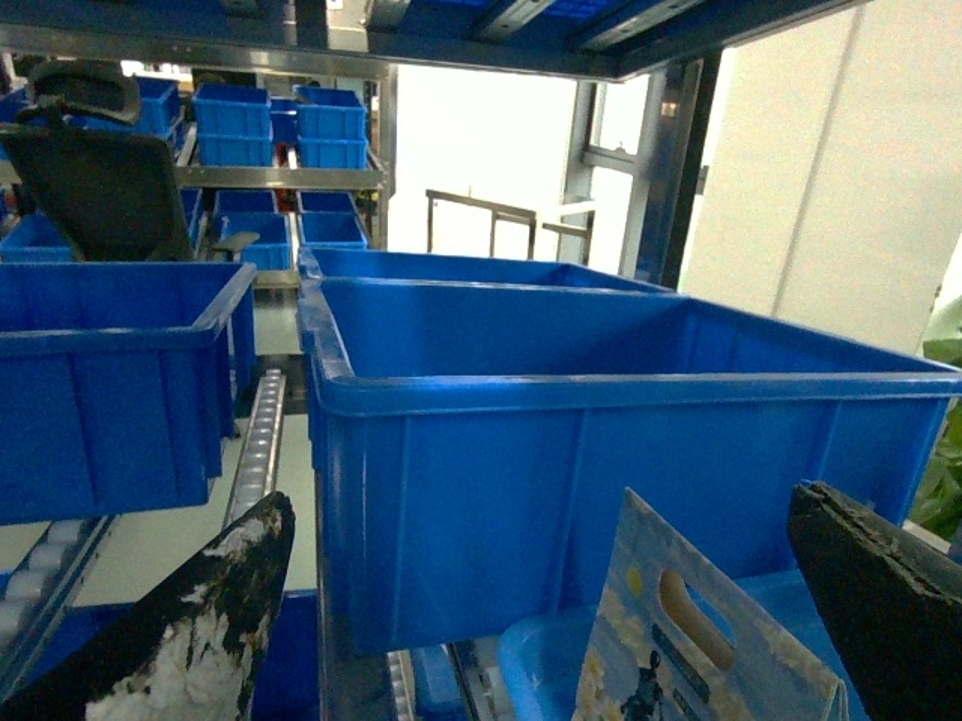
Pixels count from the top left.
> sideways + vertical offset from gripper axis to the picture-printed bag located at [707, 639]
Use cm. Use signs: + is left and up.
(-6.9, -12.7)
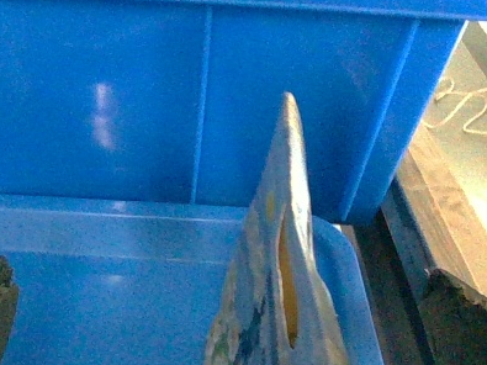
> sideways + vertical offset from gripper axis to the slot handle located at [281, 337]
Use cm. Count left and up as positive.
(-1.9, -3.4)
